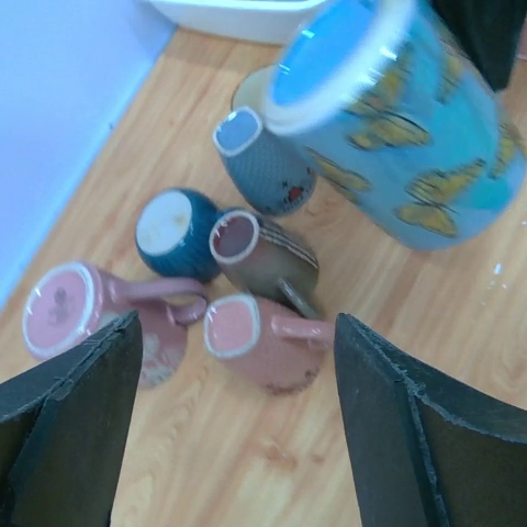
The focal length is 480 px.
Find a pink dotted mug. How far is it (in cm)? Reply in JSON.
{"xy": [79, 296], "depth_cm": 36.2}
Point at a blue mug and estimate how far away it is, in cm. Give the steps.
Pixel: (385, 112)
Edge pixels: (324, 177), (473, 68)
Apparent size = sqrt((473 - 324)^2 + (177 - 68)^2) = 185 px
Physical size ≈ 7.9 cm
Distance from the camera = focal length * physical size / apparent size = 480 * 7.9 / 185 = 20.5 cm
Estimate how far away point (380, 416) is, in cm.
10.2
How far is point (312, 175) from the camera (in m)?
0.428
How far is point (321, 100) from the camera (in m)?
0.197
